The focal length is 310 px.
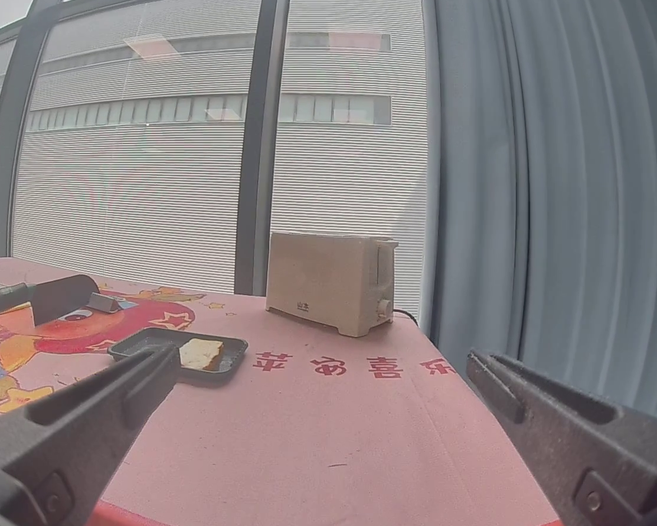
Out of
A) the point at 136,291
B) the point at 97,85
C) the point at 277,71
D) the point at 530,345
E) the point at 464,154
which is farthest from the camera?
the point at 97,85

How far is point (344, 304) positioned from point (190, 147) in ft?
2.95

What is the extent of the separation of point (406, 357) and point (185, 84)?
3.952 feet

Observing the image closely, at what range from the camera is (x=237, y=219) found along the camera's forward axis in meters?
0.97

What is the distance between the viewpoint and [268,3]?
0.88 metres

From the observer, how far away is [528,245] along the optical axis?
0.83m

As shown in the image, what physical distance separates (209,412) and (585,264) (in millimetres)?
1093

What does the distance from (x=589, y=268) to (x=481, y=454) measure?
3.155ft

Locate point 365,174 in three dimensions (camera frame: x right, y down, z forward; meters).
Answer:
(0.127, -0.295, 1.008)

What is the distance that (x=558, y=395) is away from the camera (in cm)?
6.8

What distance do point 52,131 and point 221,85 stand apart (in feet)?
3.08

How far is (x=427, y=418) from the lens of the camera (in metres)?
0.28

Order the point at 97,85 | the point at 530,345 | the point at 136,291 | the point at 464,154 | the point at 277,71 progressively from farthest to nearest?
the point at 97,85
the point at 277,71
the point at 530,345
the point at 464,154
the point at 136,291

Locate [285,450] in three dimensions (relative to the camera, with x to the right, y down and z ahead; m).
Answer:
(-0.033, 0.148, 0.230)

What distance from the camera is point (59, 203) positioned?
1.11 meters

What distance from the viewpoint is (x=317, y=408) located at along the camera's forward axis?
0.970 feet

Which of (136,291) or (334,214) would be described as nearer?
(136,291)

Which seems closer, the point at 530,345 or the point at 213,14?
the point at 530,345

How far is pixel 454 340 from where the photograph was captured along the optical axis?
831mm

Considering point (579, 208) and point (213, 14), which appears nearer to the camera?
point (579, 208)

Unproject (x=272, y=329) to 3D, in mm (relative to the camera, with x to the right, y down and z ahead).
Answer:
(-92, 112, 515)

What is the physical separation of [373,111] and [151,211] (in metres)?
0.91

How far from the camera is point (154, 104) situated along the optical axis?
3.354 ft
